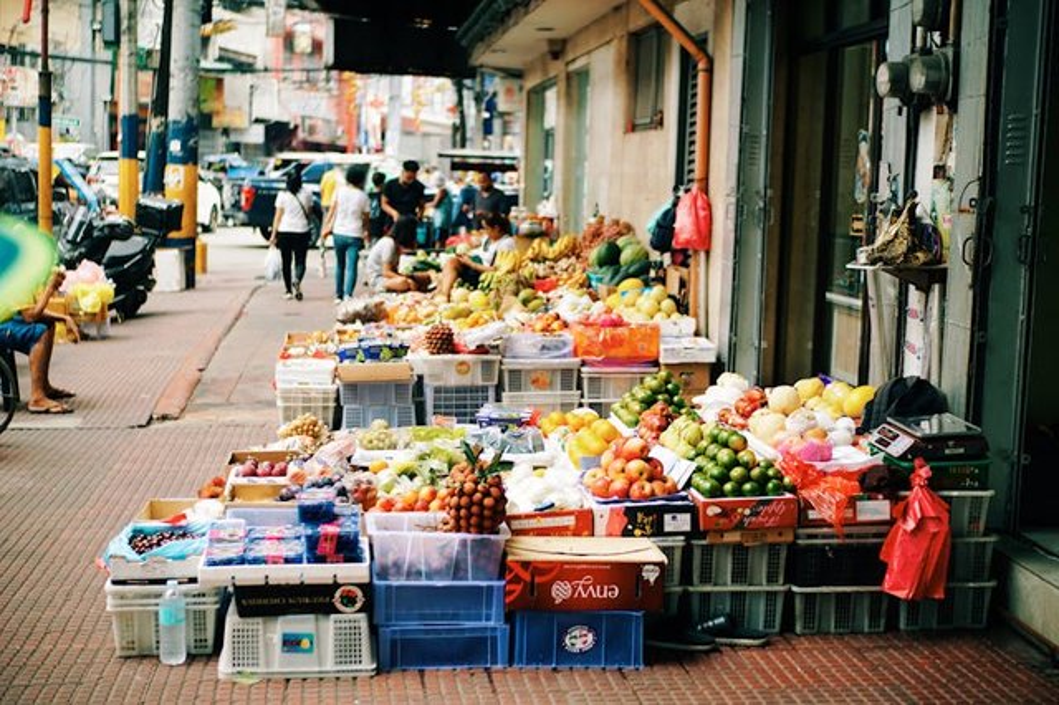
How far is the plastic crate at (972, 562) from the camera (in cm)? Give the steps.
Edge pixels: (949, 559), (993, 559)
Actual size ≈ 21.5 cm
Apparent size = 993 - 949 = 44 px
Focal length ≈ 1350 px
Distance from the camera = focal length × actual size / apparent size = 1350 × 21.5 / 44 = 659.7 cm
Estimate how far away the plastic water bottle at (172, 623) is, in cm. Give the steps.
Edge pixels: (171, 580), (173, 666)
Actual size ≈ 38.0 cm
Apparent size = √((173 - 171)² + (666 - 580)²) = 86 px
Distance from the camera = focal length × actual size / apparent size = 1350 × 38.0 / 86 = 596.5 cm
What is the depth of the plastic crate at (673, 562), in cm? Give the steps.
Edge pixels: (666, 536), (680, 587)
Actual size ≈ 24.8 cm
Apparent size = √((680 - 666)² + (587 - 536)²) = 53 px
Distance from the camera = focal length × actual size / apparent size = 1350 × 24.8 / 53 = 631.7 cm
